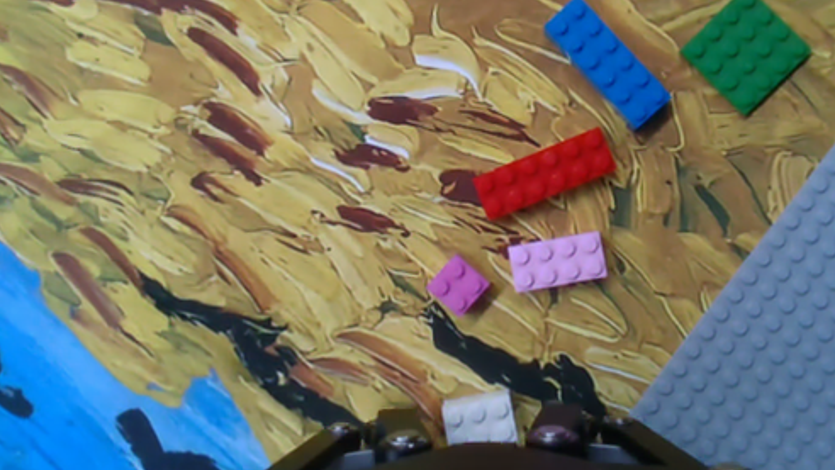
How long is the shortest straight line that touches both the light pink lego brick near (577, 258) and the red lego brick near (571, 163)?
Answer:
~1cm
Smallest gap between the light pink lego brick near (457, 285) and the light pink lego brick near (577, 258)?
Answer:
~1cm
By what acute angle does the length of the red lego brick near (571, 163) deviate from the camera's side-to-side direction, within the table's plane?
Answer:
~22°
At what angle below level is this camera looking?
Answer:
~82°
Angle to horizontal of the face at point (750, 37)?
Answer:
~1°
